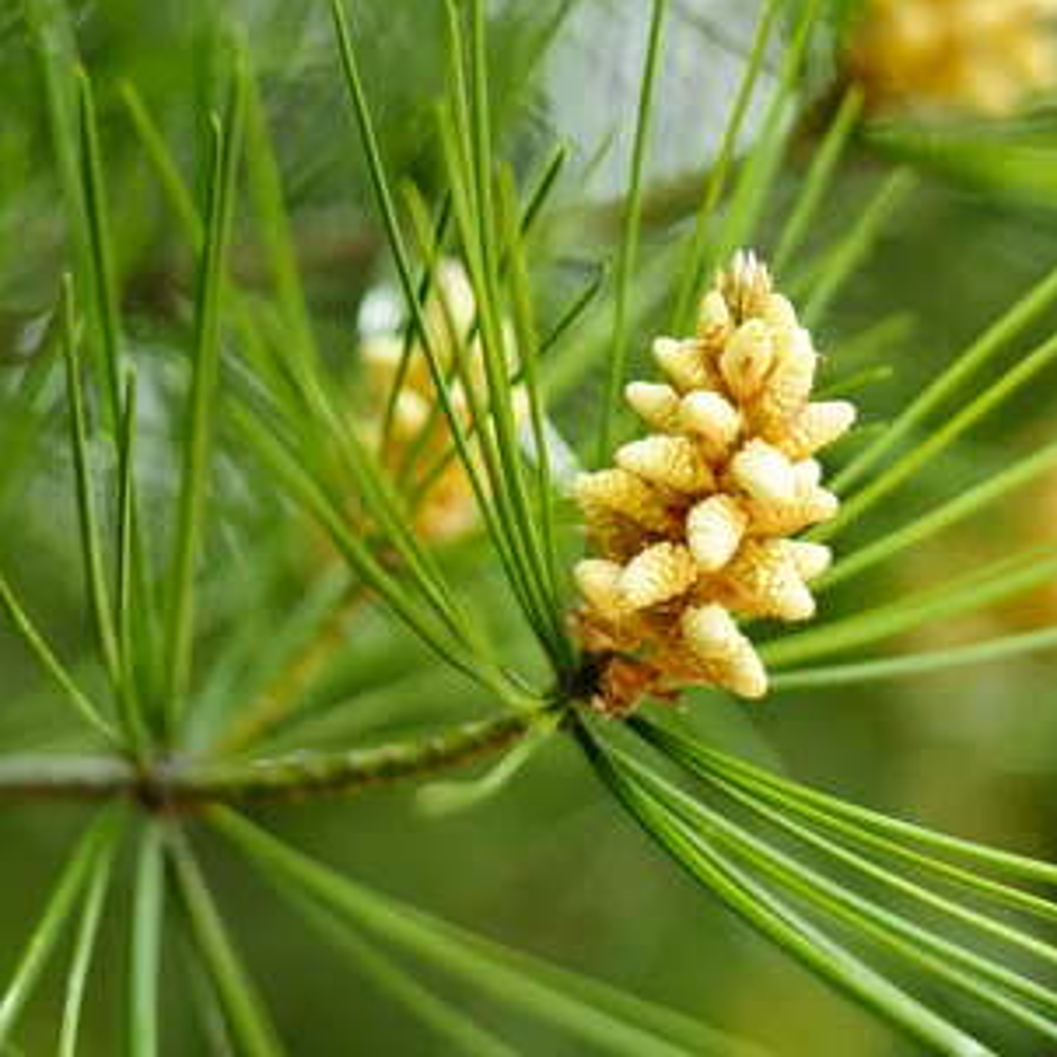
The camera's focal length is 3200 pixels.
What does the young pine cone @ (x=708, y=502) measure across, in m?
0.019 metres.
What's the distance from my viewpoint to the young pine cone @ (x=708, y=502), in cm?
24.2 centimetres.
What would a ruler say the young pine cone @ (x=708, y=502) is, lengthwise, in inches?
1.4 inches.
